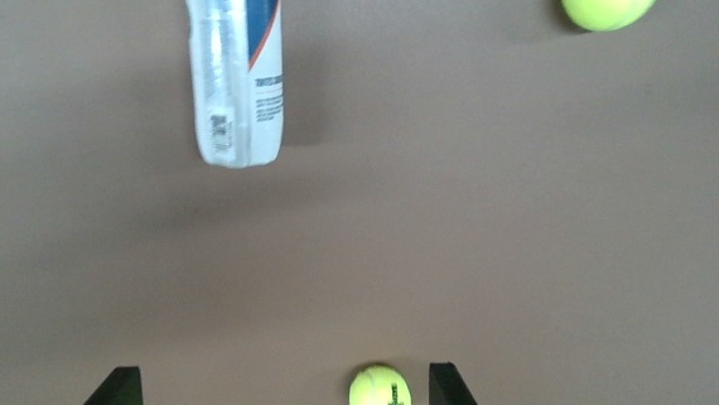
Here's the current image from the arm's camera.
Lining my fingers up with the can takes a sideways move of 46 mm to the left.
Moving straight along its axis, the tool tip reaches the level of the can after 191 mm.
Aligning the fingers with the can, as seen in the wrist camera, takes a vertical move of 153 mm up.
